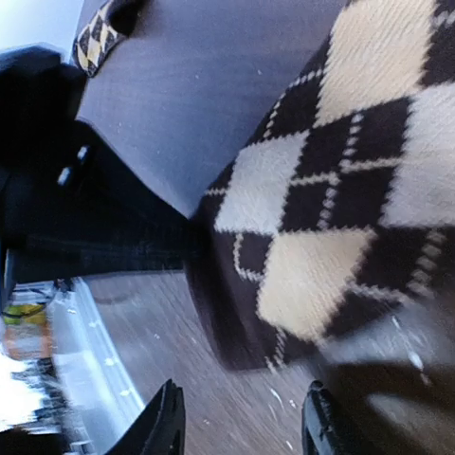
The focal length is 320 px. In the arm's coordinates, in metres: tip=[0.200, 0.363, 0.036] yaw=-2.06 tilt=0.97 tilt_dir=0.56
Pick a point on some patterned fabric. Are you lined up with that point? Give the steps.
Patterned fabric: at (389, 160)
Going straight down, the gripper lands at: (294, 375)
Error right in the image ≈ 0.038 m
Error up in the image ≈ 0.071 m
Image right, in the arm's axes = (cos(yaw), sin(yaw)) = (cos(-2.06), sin(-2.06)) = (-0.470, -0.883)
Image up, in the arm's axes = (-sin(yaw), cos(yaw)) = (0.883, -0.470)
Move = error right · image right + error up · image up = 0.038 · (-0.470, -0.883) + 0.071 · (0.883, -0.470) = (0.045, -0.067) m
New position = tip + move = (0.200, 0.363) + (0.045, -0.067) = (0.245, 0.296) m
Distance to move = √(0.045² + (-0.067)²) = 0.081 m
Lined up (within 0.02 m)? 0.081 ≥ 0.02, so no
